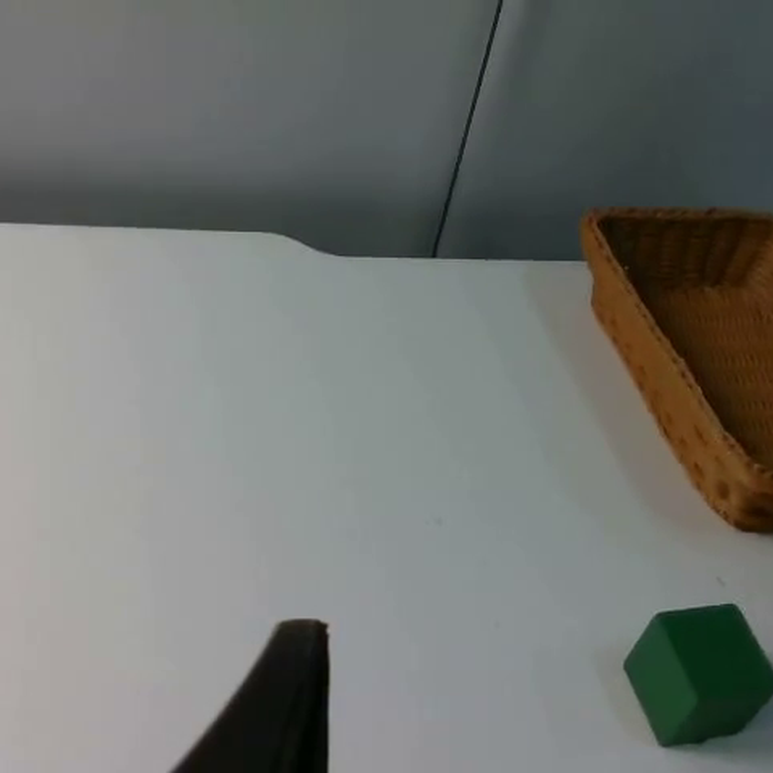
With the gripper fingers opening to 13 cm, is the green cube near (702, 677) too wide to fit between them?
nope
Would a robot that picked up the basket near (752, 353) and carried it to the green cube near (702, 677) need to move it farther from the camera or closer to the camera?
closer
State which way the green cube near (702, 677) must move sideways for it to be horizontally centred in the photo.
left
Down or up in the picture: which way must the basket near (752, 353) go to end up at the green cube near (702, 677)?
down
